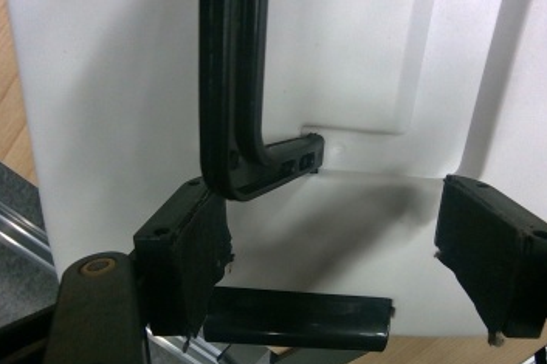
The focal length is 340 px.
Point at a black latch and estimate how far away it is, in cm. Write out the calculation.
Pixel: (296, 318)
Opposite edges: (296, 346), (300, 293)
Span in pixels = sqrt((300 - 296)^2 + (346 - 293)^2) = 53 px
Real span: about 2.0 cm
Distance = focal length * real span / span in pixels = 340 * 2.0 / 53 = 12.8 cm
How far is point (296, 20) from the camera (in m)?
0.097
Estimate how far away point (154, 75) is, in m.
0.100
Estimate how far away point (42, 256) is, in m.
0.807
